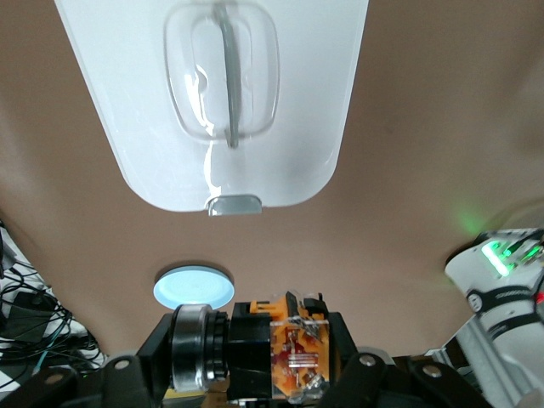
(1) the depth at the switch near 235,205, in centimetres? Digits only.
Solution: 39
(2) the depth at the spot at 156,245, in centimetres? Digits only.
Solution: 66
(3) the depth at the spot at 469,185, in centimetres? Digits only.
Solution: 63
(4) the depth at the spot at 485,294, in centimetres? Digits only.
Solution: 70
(5) the depth at the spot at 357,230, in centimetres? Digits only.
Solution: 69
(6) the depth at the spot at 461,36, in centimetres? Digits only.
Solution: 44
(7) How far does the camera sit from the spot at 388,365, in centimetres? Digits only.
Solution: 11
(8) How far does the switch near 235,205 sit from the spot at 357,230, in centimetres? Digits only.
Solution: 38
